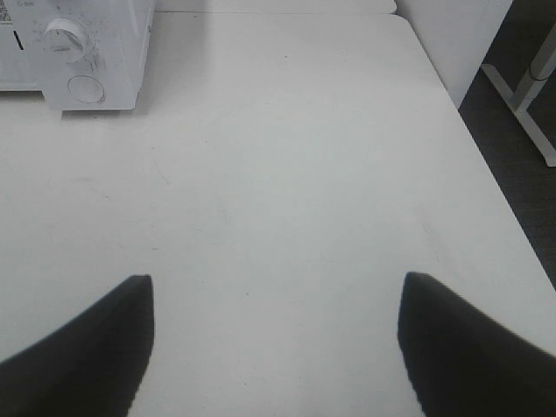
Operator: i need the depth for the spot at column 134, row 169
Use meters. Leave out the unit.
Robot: 0.465
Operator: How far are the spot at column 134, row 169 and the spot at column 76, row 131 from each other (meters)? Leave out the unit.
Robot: 0.091
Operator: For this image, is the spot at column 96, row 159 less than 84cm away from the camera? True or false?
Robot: true
